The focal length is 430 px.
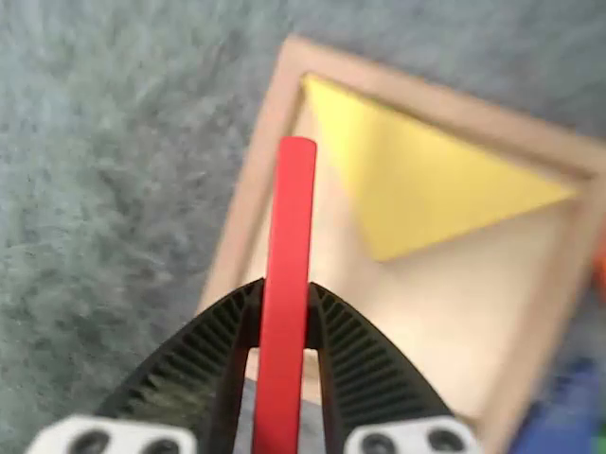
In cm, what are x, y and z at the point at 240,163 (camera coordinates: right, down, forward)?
(-2.2, -2.2, 16.4)

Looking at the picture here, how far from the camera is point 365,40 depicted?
153 millimetres

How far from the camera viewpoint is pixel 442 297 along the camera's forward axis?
16.1cm

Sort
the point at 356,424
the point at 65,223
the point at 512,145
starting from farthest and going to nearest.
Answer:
the point at 65,223 → the point at 512,145 → the point at 356,424

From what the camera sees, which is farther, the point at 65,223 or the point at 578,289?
the point at 65,223

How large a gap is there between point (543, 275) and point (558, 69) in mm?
71

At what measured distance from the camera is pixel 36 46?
16.8 centimetres

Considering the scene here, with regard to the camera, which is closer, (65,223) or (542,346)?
(542,346)

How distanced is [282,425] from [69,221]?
0.415ft

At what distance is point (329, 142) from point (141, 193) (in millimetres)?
78

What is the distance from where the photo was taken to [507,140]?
0.15 metres

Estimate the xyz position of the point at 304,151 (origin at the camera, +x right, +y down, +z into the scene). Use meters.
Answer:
(0.002, -0.017, 0.106)

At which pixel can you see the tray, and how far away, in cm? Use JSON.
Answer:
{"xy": [248, 184], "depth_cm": 16.0}

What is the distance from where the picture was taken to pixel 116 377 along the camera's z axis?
0.18m

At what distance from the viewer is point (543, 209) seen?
0.15 metres

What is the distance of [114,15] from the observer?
0.16 meters

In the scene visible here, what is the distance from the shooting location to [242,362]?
10.4cm

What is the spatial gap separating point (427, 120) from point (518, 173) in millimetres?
35

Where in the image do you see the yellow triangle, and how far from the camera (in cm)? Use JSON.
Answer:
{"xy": [417, 184], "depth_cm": 14.8}
